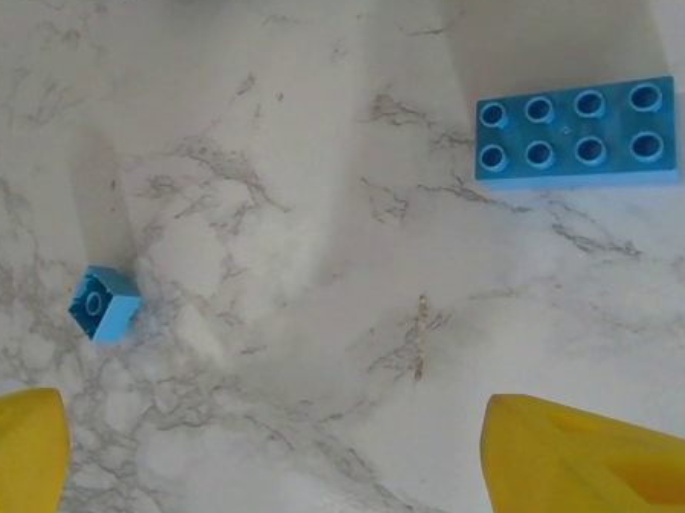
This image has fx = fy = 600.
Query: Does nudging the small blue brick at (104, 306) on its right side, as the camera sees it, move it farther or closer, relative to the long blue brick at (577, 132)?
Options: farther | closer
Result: farther
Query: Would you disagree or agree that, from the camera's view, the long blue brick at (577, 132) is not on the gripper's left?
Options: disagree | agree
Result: agree
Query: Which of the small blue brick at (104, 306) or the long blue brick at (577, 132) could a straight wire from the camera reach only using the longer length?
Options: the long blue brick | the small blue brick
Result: the small blue brick
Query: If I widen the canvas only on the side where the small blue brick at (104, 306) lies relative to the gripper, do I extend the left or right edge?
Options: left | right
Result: left
